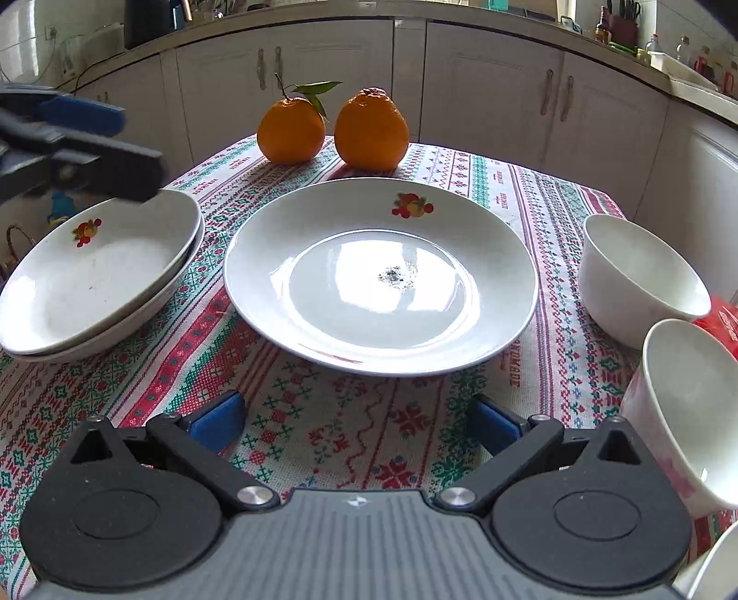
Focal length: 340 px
Looking through the camera, the surface at (x=436, y=151) is about 0.412 meters away.
Looking through the camera, the surface at (x=88, y=183) is about 0.080 meters away.
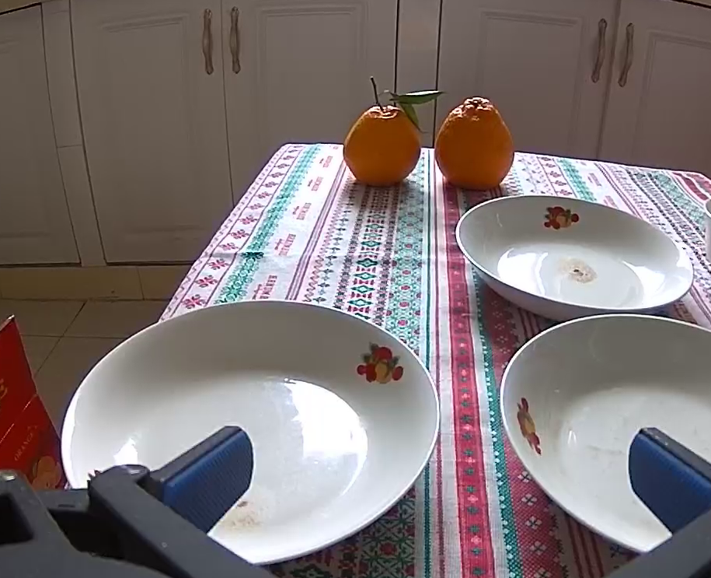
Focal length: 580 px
Looking through the camera, the surface at (x=81, y=410) is about 0.259 meters away.
Looking through the camera, the surface at (x=98, y=460) is about 0.247 meters away.
